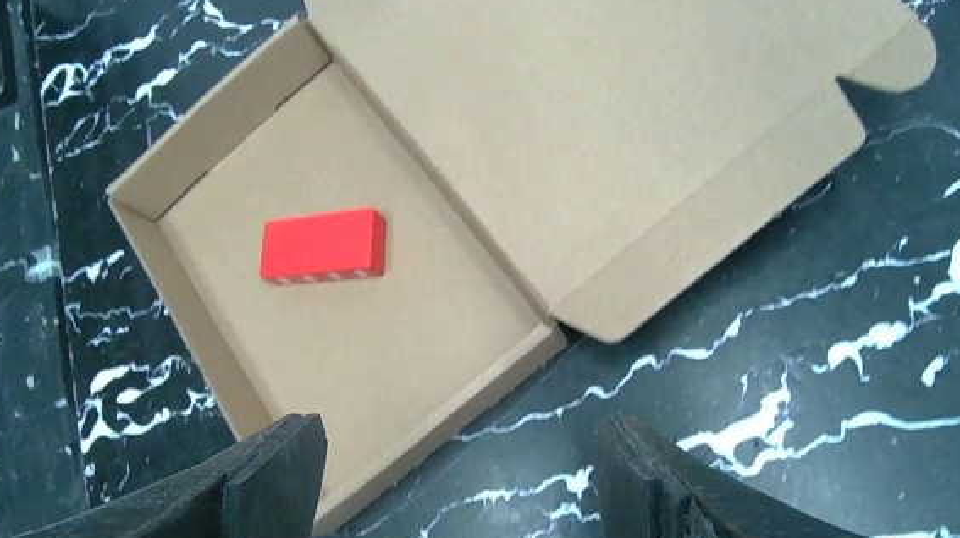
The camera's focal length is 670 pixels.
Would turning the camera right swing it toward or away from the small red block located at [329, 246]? Away from.
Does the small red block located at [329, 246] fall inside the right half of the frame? No.
